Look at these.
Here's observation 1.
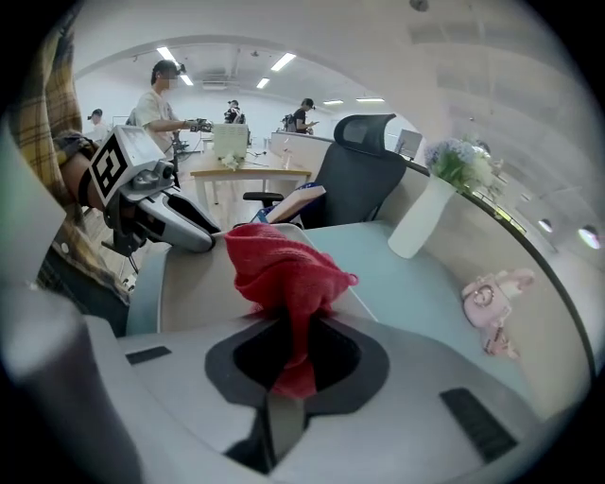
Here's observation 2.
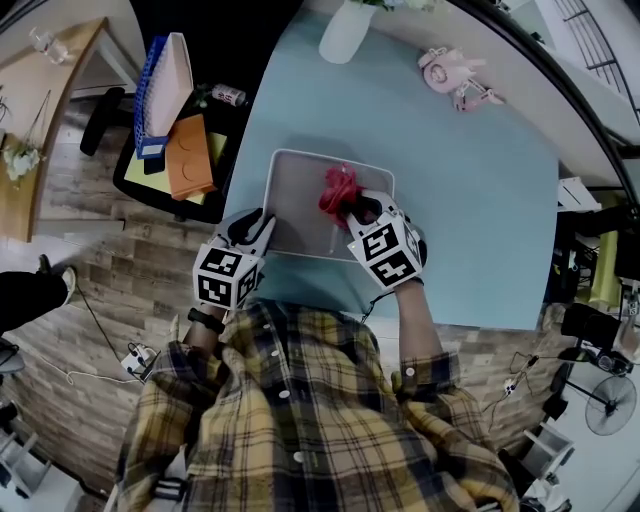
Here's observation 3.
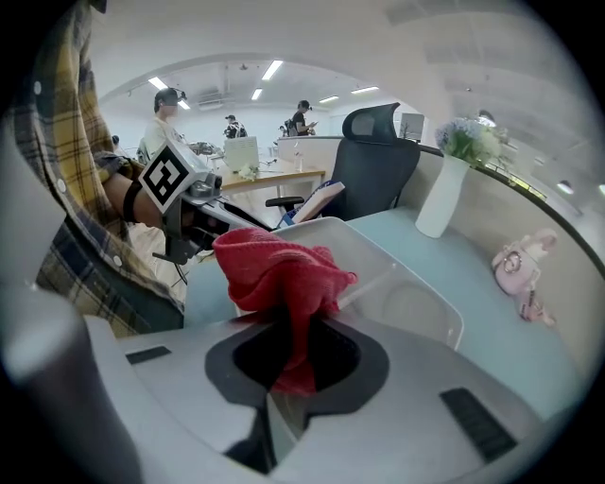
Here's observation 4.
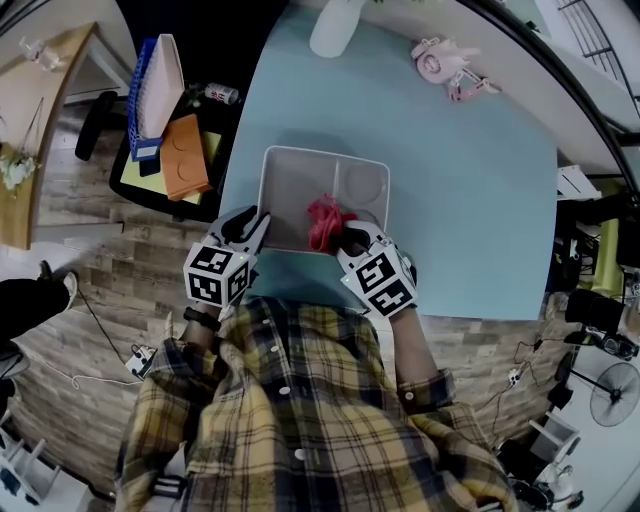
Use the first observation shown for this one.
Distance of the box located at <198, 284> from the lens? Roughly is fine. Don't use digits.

one hundred thirty-two millimetres

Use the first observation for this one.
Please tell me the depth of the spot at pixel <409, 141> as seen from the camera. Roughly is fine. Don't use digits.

three thousand one hundred sixty-seven millimetres

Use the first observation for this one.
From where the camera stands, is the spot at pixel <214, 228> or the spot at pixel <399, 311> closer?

the spot at pixel <214, 228>

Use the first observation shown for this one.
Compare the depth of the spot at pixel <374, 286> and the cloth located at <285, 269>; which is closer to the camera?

the cloth located at <285, 269>

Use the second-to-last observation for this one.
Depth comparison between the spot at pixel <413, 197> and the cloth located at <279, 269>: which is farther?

the spot at pixel <413, 197>

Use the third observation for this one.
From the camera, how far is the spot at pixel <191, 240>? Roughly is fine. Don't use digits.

one hundred sixty-three millimetres

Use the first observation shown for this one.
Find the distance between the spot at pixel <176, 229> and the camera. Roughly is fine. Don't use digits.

one hundred twenty-seven millimetres

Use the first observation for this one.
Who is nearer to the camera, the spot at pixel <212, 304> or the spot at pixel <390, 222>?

the spot at pixel <212, 304>

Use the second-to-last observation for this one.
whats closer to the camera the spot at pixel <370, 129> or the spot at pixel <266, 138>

the spot at pixel <370, 129>

